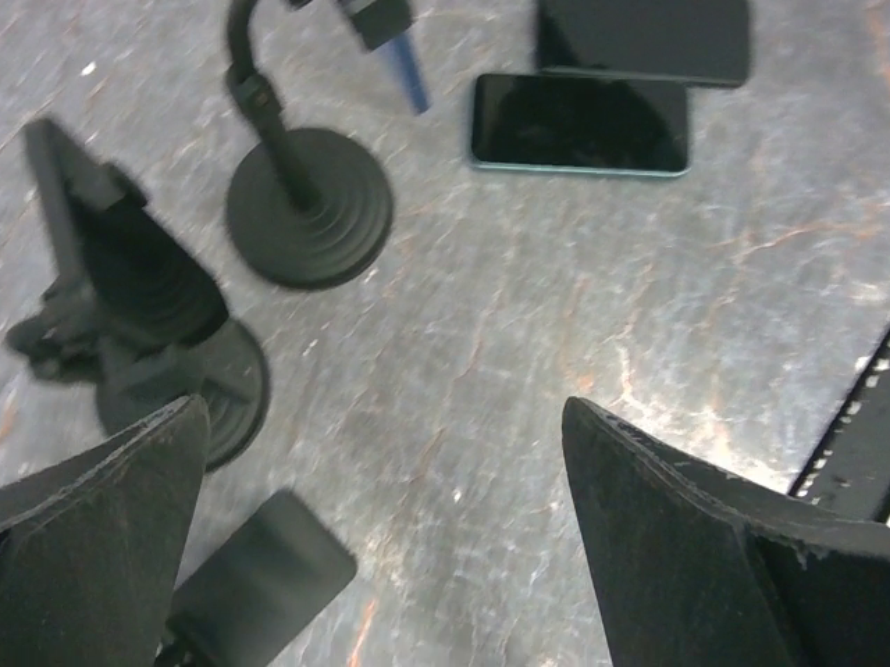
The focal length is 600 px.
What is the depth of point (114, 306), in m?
0.169
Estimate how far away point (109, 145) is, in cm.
42.5
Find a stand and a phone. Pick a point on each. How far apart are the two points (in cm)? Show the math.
Stand: at (132, 332), depth ≈ 17.5 cm
Phone: at (555, 124), depth ≈ 40.2 cm
Difference across the image ≈ 23.2 cm
Depth difference = 40.2 − 17.5 = 22.7 cm
Straight-line distance = √(difference across the image² + depth difference²) = √(23.2² + 22.7²) = 32.5 cm
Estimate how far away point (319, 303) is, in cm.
39.6
